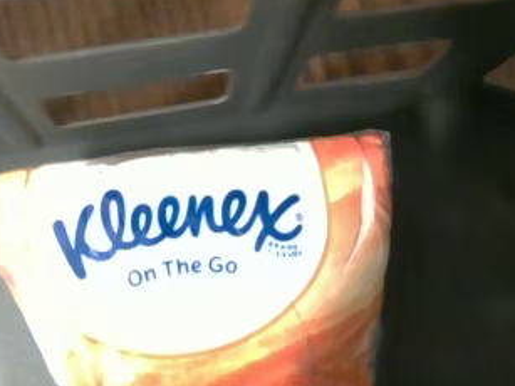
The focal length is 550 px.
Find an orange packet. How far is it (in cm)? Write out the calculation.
Position in the image: (190, 259)
Edge pixels: (45, 360), (376, 330)
Size in the image = √((376 − 45)² + (360 − 330)²) = 332 px
Physical size ≈ 4.2 cm
Distance from the camera = focal length × physical size / size in the image = 550 × 4.2 / 332 = 7.0 cm
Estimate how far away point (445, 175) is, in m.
0.105
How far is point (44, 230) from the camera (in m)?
0.066
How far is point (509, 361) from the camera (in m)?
0.105
